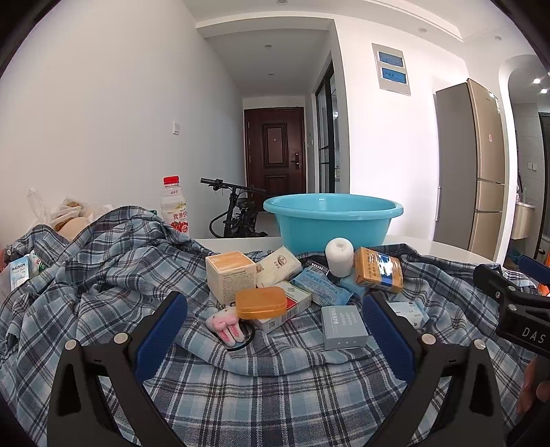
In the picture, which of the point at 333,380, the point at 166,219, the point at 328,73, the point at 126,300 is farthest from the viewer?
the point at 328,73

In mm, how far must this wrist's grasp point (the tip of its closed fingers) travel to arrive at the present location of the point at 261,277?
195

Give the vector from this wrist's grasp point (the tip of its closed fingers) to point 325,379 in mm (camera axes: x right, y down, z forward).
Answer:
(49, 108, 34)

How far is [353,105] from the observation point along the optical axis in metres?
1.36

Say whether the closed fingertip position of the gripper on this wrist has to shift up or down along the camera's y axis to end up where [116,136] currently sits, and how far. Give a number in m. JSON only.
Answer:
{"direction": "up", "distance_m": 0.459}

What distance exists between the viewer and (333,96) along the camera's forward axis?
2.10 m

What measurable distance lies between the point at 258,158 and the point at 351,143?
285.6cm

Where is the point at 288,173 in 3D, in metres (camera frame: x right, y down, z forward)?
(0.273, -1.176, 4.114)

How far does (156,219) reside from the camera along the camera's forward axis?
1.376ft

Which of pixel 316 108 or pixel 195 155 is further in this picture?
pixel 316 108

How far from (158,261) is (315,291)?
0.25 metres

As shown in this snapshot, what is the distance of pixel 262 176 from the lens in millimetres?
4149

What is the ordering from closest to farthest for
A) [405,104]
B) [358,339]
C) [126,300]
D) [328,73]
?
[358,339] < [126,300] < [405,104] < [328,73]

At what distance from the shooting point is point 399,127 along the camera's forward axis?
1371 mm

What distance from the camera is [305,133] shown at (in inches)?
149.89

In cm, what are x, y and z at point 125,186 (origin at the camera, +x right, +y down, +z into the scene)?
(-69.6, -21.5, 79.2)

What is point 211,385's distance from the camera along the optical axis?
0.16m

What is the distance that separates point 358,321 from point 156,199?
1.21 meters

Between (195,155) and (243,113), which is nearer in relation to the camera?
(195,155)

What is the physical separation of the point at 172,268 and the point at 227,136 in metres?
2.71

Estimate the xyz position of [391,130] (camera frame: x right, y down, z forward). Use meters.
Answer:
(0.950, -0.828, 1.391)

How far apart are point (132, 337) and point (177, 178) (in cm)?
47.9

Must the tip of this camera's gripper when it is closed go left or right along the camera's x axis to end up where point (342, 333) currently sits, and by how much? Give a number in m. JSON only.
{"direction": "right", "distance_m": 0.072}

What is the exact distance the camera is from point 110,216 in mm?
365

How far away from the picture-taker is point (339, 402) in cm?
13.6

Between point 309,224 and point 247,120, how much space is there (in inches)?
163.54

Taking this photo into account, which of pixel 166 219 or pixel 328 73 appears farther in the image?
pixel 328 73
